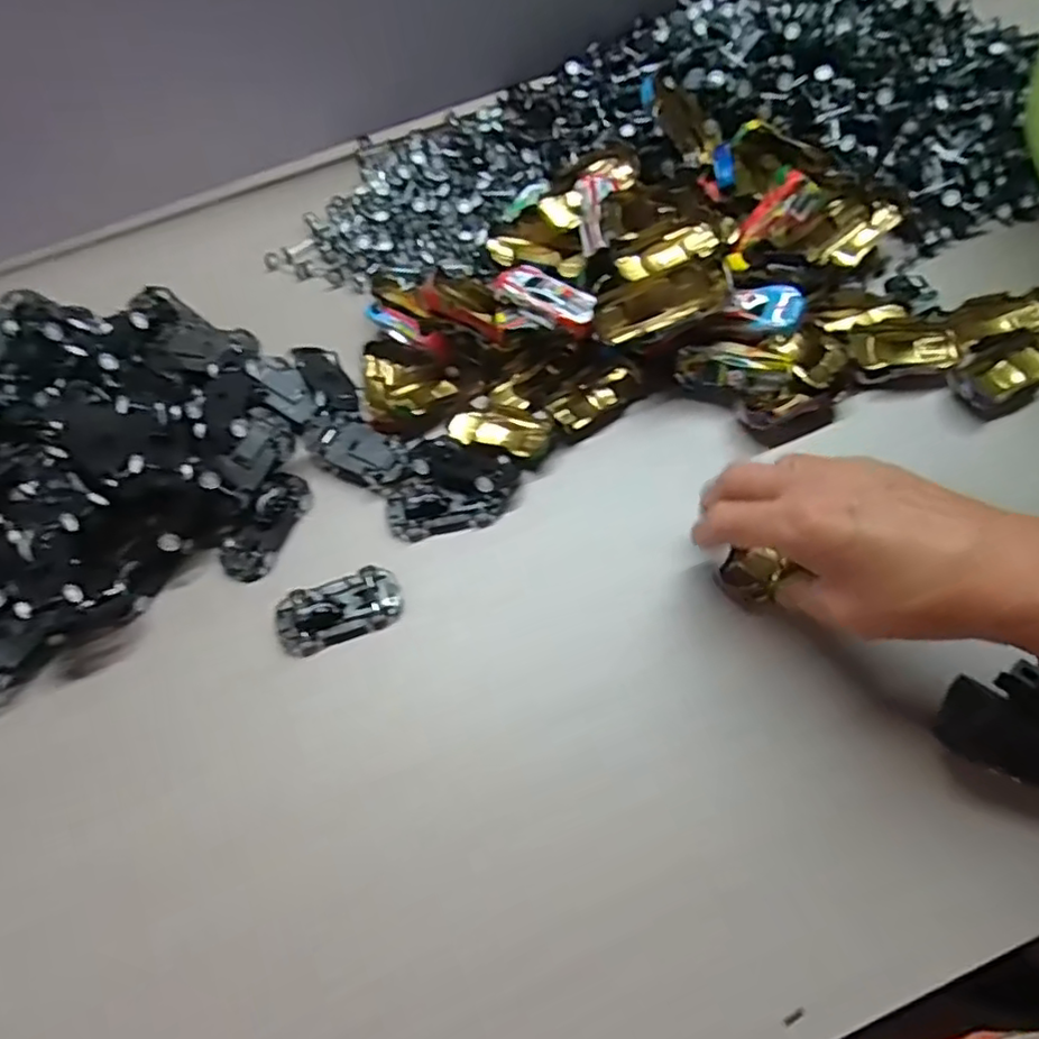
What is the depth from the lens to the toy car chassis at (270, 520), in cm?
39.6
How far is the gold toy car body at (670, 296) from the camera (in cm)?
39.6
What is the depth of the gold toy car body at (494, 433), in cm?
41.5
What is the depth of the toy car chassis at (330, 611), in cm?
36.9
